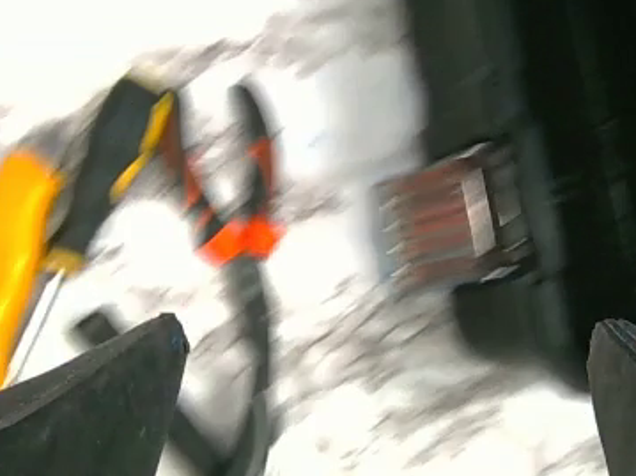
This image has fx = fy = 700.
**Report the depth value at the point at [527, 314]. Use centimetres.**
31.7 cm

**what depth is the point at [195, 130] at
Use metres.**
0.386 m

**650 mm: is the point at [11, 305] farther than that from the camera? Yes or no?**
no

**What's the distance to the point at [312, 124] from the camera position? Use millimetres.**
412 mm

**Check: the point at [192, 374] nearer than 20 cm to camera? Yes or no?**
no

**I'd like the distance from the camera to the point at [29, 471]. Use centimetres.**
9.6 cm

